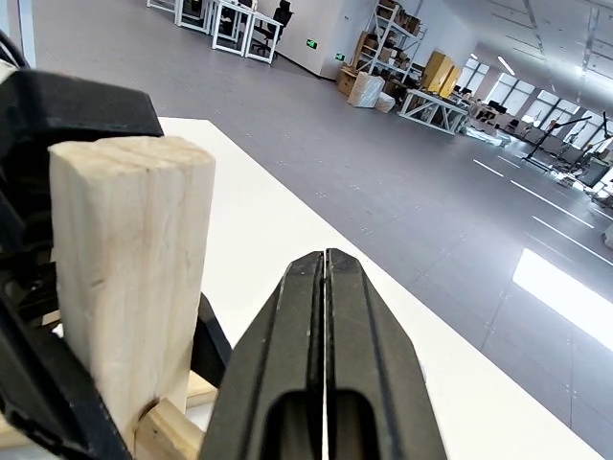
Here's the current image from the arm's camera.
- Tell me the distance from the viewpoint to the point at <123, 366>.
(1) 3.5 inches
(2) 6.5 inches
- 1
- Give the depth of the point at <20, 116> relative to the camera.
(1) 0.3 inches
(2) 1.4 inches
(3) 0.7 inches
(4) 2.8 inches
- 4
- dist the point at <153, 403> to the point at <173, 344>?
(1) 2.1 inches
(2) 1.0 inches
- 2
- The point at <153, 403> — depth?
(1) 4.4 inches
(2) 16.5 inches
(3) 2.2 inches
(4) 8.5 inches
- 1
- please estimate depth for the point at <304, 300>
(1) 0.7 inches
(2) 5.6 inches
(3) 1.4 inches
(4) 2.8 inches
- 4
- Let me check the distance from the point at <20, 116> to the point at <505, 442>.
(1) 18.6 inches
(2) 10.8 inches
(3) 32.1 inches
(4) 6.2 inches
- 1
- Check which of the point at <505, 442> and the point at <145, 188> is farther from the camera.
(1) the point at <145, 188>
(2) the point at <505, 442>
- 2
